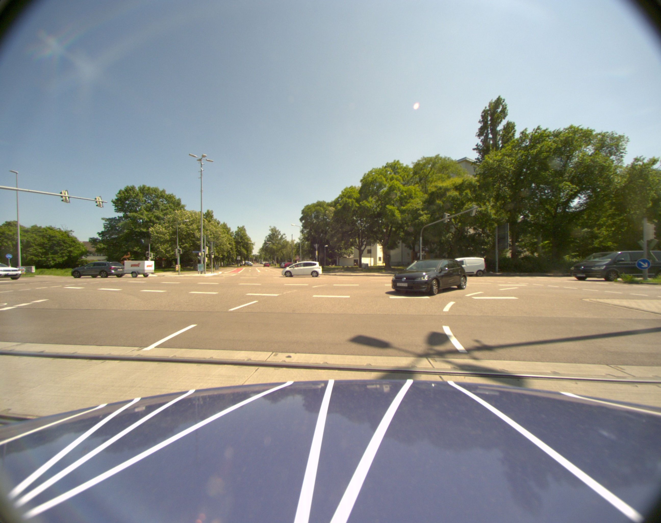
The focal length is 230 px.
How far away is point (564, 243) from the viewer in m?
27.5

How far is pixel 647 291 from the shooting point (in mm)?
10744

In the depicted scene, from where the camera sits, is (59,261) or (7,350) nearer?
(7,350)

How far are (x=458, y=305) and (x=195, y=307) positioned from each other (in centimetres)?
906

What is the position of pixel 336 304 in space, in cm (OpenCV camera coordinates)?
(17, 147, 847)

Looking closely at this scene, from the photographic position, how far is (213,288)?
1327 centimetres

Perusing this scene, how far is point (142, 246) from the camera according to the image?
2105 inches

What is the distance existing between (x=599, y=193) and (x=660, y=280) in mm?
14272

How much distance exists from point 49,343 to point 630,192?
4052 centimetres

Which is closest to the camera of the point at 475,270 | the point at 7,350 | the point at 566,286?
the point at 7,350

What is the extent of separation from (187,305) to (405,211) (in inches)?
1136

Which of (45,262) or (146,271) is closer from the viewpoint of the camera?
(146,271)

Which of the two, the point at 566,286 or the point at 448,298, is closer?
the point at 448,298

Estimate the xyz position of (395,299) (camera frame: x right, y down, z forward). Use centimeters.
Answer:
(253, 140, 926)

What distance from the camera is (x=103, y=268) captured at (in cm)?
2279

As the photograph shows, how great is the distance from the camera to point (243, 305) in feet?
27.4

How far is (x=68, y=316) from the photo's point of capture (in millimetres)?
7021

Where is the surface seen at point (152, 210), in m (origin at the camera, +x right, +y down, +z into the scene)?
(-45.48, -13.59, 59.03)

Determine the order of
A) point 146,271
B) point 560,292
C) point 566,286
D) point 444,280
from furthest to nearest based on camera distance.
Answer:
point 146,271
point 566,286
point 560,292
point 444,280

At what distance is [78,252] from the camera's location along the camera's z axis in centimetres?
5572

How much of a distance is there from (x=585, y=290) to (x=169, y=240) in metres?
54.5

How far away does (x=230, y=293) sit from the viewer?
1120 cm

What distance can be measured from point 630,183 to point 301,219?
220ft
